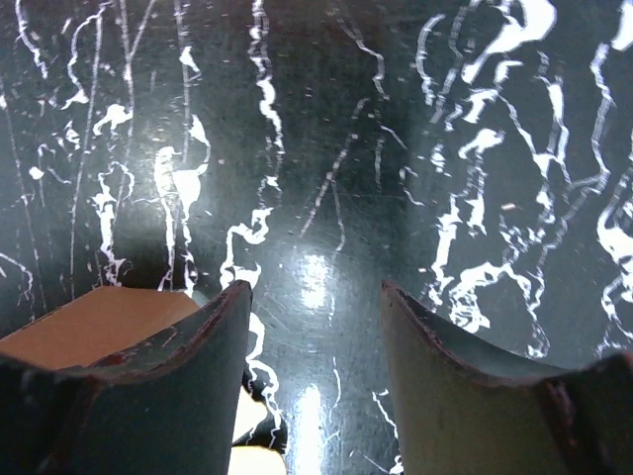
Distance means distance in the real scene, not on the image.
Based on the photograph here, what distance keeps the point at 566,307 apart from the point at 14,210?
0.326m

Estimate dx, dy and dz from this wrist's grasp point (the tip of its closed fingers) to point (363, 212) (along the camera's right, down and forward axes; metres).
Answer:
(0.025, -0.036, 0.065)

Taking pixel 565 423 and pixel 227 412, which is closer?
pixel 565 423

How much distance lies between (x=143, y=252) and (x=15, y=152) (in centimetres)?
8.2

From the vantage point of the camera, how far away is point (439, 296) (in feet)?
0.762

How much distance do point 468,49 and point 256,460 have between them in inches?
11.15

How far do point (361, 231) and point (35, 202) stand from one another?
18.0cm

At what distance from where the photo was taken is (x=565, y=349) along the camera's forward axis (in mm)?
247

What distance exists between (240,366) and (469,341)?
0.074 meters

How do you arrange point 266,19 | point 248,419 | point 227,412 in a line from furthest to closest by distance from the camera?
point 248,419, point 266,19, point 227,412

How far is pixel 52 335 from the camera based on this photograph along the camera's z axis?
16.5 cm

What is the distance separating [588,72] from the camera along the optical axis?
19.1 centimetres

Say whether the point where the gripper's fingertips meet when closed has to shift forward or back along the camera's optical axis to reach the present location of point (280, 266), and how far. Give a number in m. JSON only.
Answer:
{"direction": "forward", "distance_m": 0.075}

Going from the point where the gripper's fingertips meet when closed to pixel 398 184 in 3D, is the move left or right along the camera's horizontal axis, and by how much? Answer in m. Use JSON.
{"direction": "right", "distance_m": 0.044}

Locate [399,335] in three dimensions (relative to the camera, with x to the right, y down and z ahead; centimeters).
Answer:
(2.3, 2.7, 11.3)

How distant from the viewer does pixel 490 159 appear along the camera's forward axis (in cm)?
20.5

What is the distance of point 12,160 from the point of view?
20.2 centimetres

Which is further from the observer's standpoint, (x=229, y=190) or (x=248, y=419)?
(x=248, y=419)

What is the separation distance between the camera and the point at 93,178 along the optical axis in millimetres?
206

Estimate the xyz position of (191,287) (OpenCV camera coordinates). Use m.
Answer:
(-0.076, 0.027, 0.228)

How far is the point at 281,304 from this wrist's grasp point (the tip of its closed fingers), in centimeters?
8.8

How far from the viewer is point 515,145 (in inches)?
7.98

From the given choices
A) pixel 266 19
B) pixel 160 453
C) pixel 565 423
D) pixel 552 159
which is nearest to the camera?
pixel 565 423

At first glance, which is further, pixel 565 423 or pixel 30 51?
pixel 30 51

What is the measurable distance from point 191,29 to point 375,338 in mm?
197

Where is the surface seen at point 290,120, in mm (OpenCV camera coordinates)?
(-15, -62, 197)

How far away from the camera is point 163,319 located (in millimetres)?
196
